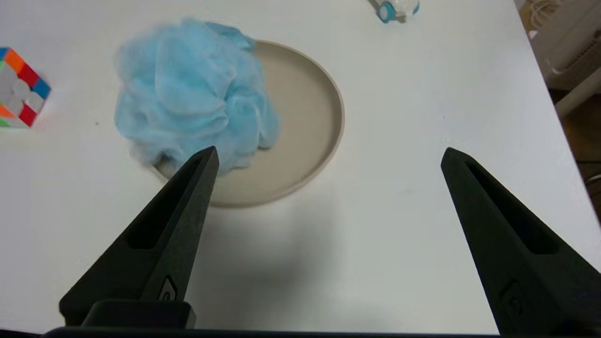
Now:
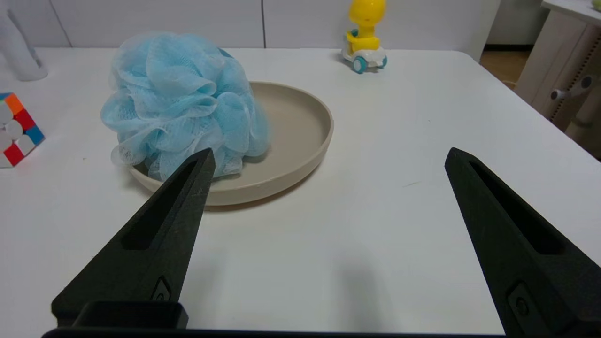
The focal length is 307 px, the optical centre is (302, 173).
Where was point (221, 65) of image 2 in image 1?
[231, 77]
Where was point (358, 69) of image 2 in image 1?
[384, 18]
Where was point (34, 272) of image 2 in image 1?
[76, 252]
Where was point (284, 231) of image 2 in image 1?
[284, 233]
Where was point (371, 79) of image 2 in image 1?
[397, 31]
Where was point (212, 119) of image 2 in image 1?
[223, 129]
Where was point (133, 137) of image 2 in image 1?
[144, 147]
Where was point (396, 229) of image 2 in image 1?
[379, 241]
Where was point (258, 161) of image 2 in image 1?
[267, 148]
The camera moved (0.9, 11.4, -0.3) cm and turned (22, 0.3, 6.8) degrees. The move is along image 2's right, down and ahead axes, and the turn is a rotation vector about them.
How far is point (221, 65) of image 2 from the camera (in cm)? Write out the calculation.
In image 1: (231, 77)
Lens distortion: small
Corrected for the turn = (231, 77) rotated by (-22, -0.3, -6.8) degrees = (228, 206)
Disparity in y = 206 - 65 = 141 px
Pixels from centre = 206 - 173 = 33 px
Depth = (focal length * move down - pixels from centre * move ahead) / disparity = (307 * 11.4 - 33 * (-0.3)) / 141 = (3499.8 - (-9.9)) / 141 = 3509.7 / 141 = 24.9 cm
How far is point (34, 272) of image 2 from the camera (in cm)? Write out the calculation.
In image 1: (76, 252)
Lens distortion: small
Corrected for the turn = (76, 252) rotated by (-22, -0.3, -6.8) degrees = (43, 436)
Disparity in y = 436 - 272 = 164 px
Pixels from centre = 436 - 173 = 263 px
Depth = (focal length * move down - pixels from centre * move ahead) / disparity = (307 * 11.4 - 263 * (-0.3)) / 164 = (3499.8 - (-78.9)) / 164 = 3578.7 / 164 = 21.8 cm
